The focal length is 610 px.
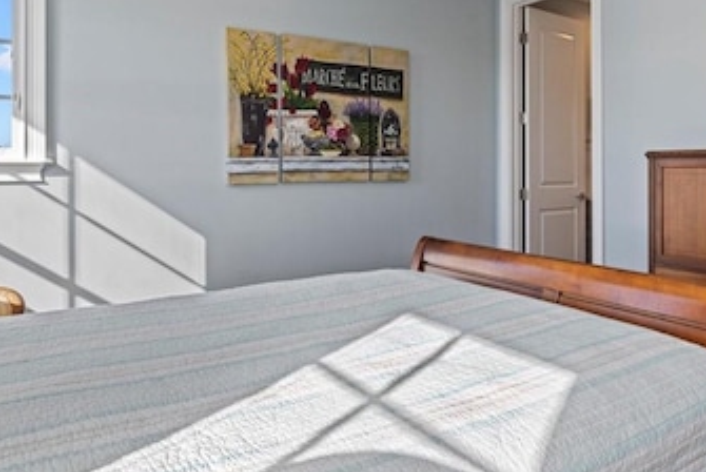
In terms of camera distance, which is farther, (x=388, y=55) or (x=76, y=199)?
(x=388, y=55)

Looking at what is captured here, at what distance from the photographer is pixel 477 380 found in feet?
3.73

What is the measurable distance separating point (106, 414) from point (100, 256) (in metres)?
2.21

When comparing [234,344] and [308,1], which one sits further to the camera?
[308,1]

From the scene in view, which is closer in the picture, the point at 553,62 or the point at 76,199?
the point at 76,199

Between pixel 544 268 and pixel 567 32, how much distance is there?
322cm

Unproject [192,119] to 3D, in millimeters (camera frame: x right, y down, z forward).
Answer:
(-830, -638, 3298)

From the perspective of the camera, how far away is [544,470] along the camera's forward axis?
34.3 inches

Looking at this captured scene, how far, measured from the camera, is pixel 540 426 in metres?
0.96

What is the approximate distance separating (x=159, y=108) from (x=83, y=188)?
530 mm

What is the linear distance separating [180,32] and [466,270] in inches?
80.2

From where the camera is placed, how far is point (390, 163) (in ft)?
12.8

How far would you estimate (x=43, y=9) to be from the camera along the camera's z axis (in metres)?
2.89

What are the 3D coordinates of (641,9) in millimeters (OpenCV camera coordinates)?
(1695, -1327, 3243)

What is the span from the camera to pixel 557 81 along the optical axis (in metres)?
4.38

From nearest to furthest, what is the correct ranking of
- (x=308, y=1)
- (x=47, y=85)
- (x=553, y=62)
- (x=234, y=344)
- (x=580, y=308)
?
(x=234, y=344) → (x=580, y=308) → (x=47, y=85) → (x=308, y=1) → (x=553, y=62)

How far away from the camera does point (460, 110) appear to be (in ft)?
13.7

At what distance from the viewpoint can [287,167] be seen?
11.7ft

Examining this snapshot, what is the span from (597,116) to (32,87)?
3060 mm

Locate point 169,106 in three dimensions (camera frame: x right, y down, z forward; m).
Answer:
(-0.93, -0.69, 3.23)

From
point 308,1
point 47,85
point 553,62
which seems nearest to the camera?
point 47,85

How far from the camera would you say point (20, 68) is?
2.92 meters

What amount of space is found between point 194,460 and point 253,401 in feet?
0.68
